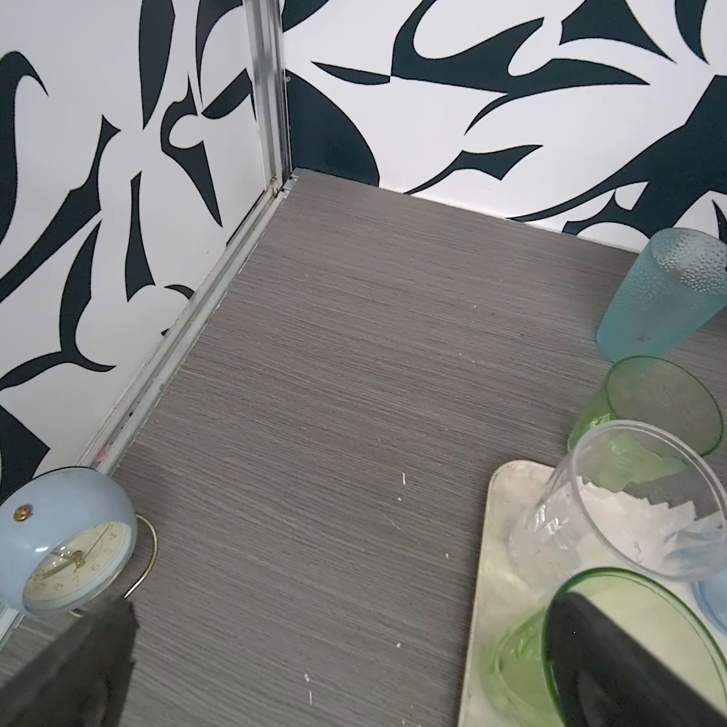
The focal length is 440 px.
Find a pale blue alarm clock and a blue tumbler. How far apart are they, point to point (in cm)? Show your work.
Pale blue alarm clock: pixel (60, 533), depth ≈ 26.6 cm
Blue tumbler: pixel (679, 285), depth ≈ 35.7 cm
Difference in the image plane ≈ 48.0 cm
Depth difference = 35.7 - 26.6 = 9.1 cm
Straight-line distance = √(difference in the image plane² + depth difference²) = √(48.0² + 9.1²) = 48.9 cm
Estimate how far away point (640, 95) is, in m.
0.440
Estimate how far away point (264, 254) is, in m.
0.524
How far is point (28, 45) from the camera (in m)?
0.289
